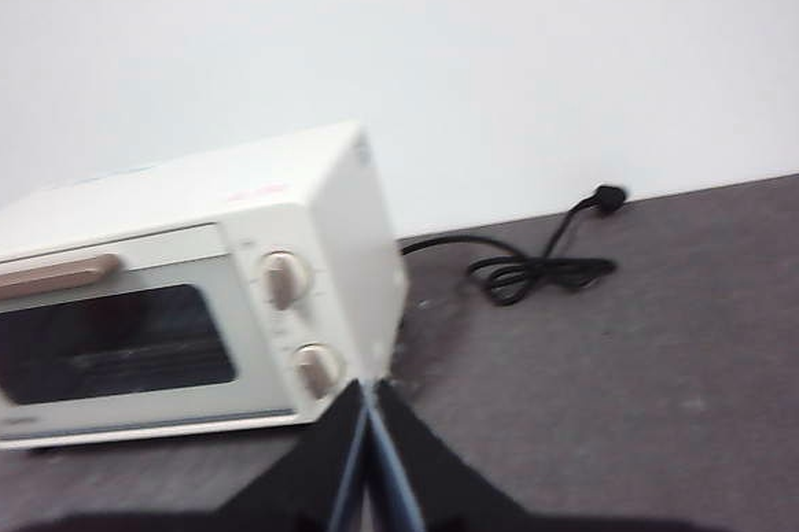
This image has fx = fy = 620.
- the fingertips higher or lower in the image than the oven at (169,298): lower
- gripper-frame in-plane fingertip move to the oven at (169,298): left by 144 millimeters / down by 105 millimeters
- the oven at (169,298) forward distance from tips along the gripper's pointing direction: 295 millimeters
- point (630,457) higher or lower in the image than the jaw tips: lower
